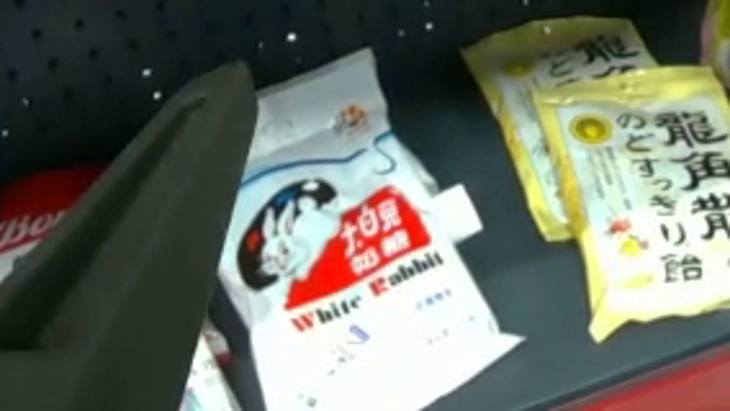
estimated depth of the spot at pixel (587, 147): 52 cm.
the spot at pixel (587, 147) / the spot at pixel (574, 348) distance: 13 cm.
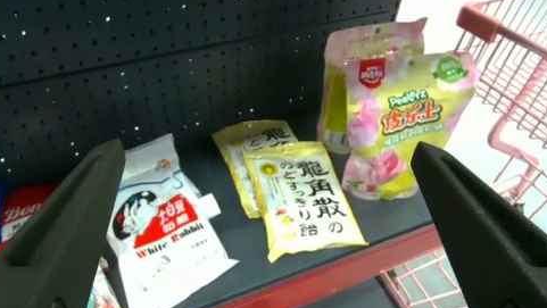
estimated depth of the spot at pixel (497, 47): 53 cm.
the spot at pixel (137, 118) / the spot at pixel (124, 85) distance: 6 cm.
